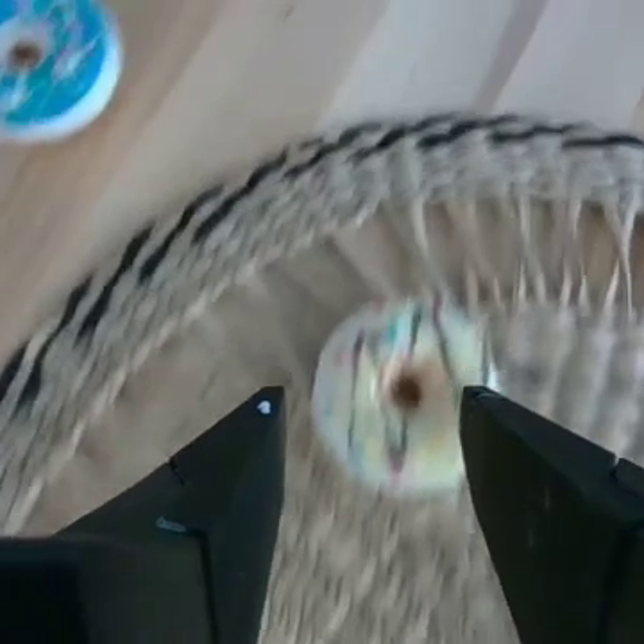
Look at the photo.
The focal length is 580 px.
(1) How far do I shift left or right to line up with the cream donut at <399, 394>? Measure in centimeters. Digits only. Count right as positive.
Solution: +0.7
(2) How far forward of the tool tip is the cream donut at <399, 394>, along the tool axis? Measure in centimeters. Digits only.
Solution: 3.3
